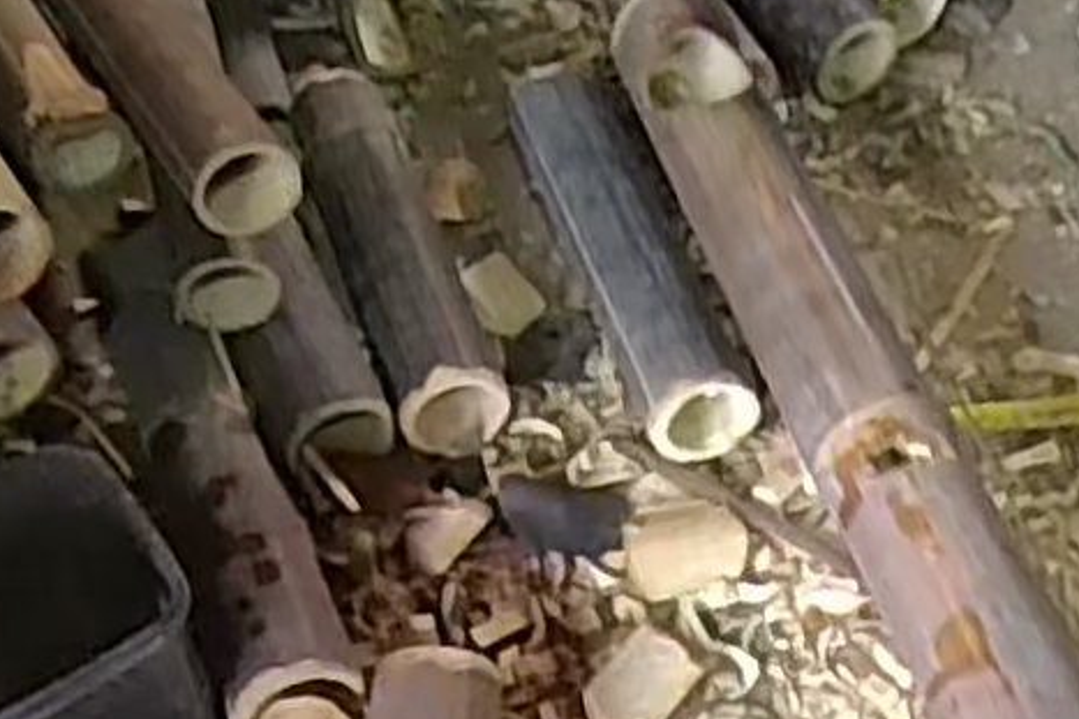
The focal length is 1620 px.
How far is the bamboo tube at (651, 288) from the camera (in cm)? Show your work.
Endpoints: (538, 69), (719, 459)
Actual span ≈ 23.0 cm
Span in the image = √((719 - 538)² + (459 - 69)²) = 430 px
Distance from the camera = focal length · actual span / span in the image = 1620 · 23.0 / 430 = 86.7 cm
